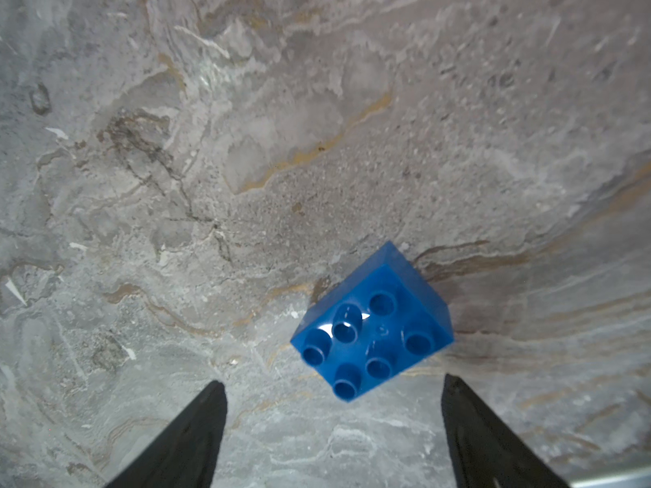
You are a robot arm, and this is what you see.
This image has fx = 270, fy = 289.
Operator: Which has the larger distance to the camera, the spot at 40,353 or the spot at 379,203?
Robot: The spot at 40,353.
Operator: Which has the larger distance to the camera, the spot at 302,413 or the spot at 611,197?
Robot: The spot at 302,413.
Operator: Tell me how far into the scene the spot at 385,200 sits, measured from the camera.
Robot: 3.6 inches.
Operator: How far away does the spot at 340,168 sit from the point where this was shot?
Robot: 3.7 inches.
